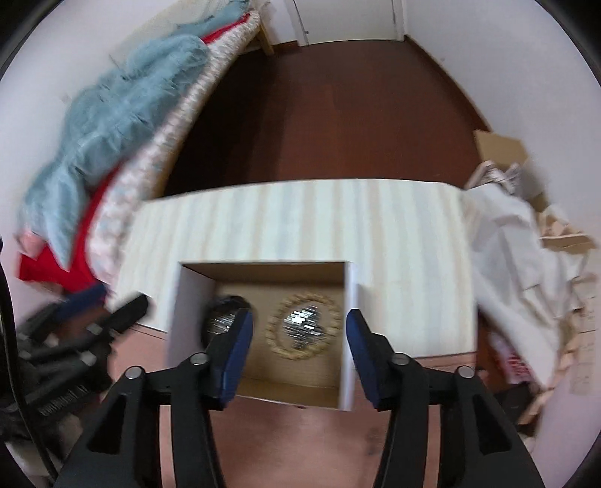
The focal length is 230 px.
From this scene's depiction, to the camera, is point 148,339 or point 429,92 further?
point 429,92

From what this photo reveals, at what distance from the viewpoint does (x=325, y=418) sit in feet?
0.657

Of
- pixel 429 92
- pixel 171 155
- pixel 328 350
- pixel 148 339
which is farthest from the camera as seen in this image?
pixel 429 92

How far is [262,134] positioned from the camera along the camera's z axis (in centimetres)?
100.8

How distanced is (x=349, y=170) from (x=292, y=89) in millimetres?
756

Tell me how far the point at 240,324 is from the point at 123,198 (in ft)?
1.713

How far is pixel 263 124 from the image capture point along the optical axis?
1040mm

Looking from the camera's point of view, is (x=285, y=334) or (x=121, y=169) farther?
(x=121, y=169)

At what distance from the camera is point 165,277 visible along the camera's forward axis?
310 mm

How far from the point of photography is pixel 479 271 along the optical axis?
1.636 ft

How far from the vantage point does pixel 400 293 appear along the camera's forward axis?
22.8 centimetres

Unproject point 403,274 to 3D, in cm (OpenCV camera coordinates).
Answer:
(11.4, 2.1, 23.4)

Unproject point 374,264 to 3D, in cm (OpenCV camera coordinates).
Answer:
(8.3, 1.0, 24.6)

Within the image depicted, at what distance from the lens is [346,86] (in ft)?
3.392

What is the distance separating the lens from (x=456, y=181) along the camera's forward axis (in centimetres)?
71.4

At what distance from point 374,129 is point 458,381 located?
1.048 m

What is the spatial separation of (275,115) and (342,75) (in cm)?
54.2

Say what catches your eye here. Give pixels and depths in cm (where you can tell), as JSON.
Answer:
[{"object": "wooden bead bracelet", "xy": [276, 334]}, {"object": "striped cloth", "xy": [301, 222], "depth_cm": 28.4}, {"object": "shiny silver chain", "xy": [302, 325]}]
